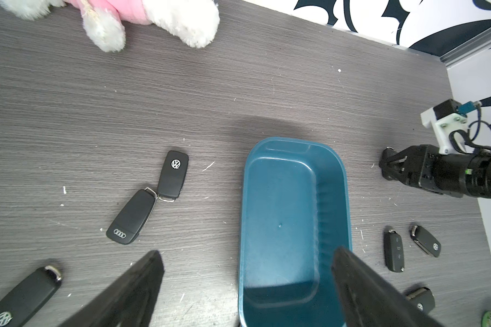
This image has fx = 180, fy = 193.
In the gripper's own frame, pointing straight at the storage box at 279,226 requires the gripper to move down.
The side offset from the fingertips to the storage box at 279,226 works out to 5.9cm right.
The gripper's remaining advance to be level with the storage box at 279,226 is 16.1cm.
